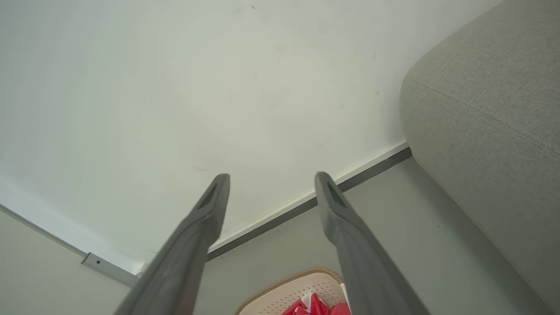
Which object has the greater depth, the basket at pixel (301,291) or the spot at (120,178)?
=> the spot at (120,178)
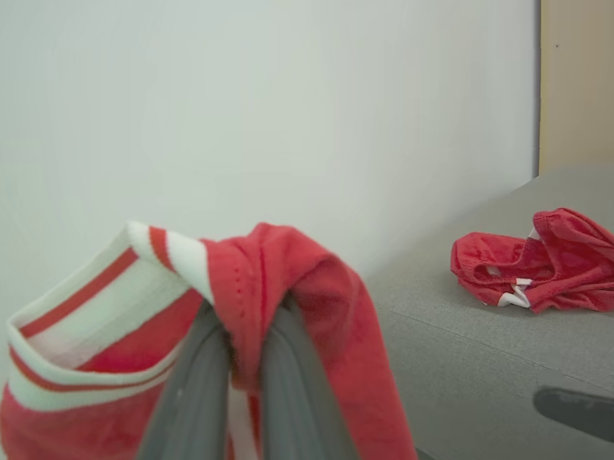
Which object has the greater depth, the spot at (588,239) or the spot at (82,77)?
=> the spot at (588,239)
